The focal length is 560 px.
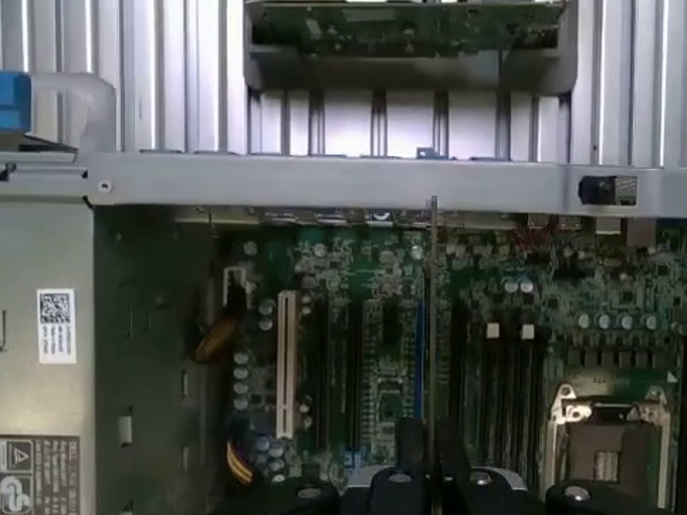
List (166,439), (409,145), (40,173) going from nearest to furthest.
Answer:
(40,173), (166,439), (409,145)

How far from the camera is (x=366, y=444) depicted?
0.343m

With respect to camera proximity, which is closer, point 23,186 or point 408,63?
point 23,186

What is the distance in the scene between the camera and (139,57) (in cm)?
36.2

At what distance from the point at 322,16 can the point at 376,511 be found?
0.834ft

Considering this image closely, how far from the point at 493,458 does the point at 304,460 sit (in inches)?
4.57

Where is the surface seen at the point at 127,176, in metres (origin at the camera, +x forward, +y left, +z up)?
(0.190, 0.071, 0.027)

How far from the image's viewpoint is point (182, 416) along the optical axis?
0.287 meters

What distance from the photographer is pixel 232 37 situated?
360 mm

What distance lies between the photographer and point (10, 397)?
0.660ft

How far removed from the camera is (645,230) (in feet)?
0.977

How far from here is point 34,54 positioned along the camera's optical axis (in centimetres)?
36.5

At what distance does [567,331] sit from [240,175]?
0.235 meters

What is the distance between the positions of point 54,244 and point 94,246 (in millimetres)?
13

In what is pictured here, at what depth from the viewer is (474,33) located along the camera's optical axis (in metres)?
0.294

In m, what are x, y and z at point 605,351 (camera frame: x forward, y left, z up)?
(0.328, -0.159, -0.057)

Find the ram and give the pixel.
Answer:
(432,317)

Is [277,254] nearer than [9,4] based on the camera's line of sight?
Yes
